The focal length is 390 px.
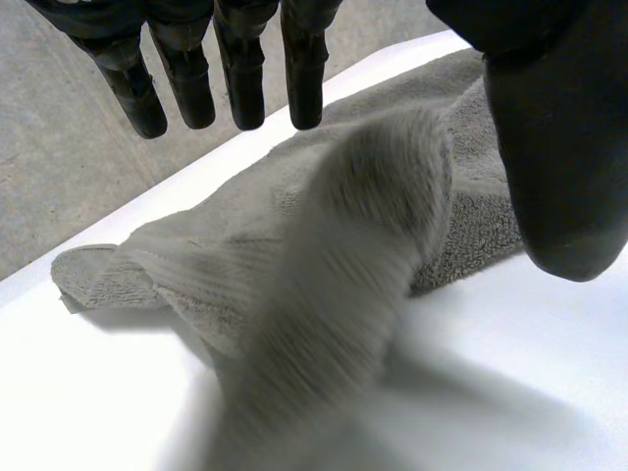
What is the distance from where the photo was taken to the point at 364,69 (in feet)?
2.775

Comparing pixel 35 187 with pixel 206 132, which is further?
pixel 206 132

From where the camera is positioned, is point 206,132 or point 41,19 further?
point 206,132

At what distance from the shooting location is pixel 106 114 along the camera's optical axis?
0.633 meters

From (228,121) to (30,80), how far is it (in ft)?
1.036

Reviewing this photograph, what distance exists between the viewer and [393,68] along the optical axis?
0.762 m

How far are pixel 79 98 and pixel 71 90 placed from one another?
15 mm

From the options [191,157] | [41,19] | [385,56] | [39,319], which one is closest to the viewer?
[39,319]

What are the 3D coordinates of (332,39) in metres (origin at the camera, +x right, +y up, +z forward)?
(0.039, 0.453, 0.871)

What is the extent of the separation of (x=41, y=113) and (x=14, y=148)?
6.6cm

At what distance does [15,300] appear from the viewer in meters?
0.473

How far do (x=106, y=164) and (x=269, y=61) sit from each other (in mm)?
379

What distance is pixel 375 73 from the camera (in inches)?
30.61

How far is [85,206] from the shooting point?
0.640 metres

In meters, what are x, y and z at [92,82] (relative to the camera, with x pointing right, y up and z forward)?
(-0.358, 0.251, 0.614)

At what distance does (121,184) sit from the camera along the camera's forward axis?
66.7 centimetres

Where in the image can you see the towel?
[343,255]

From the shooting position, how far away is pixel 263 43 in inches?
30.45
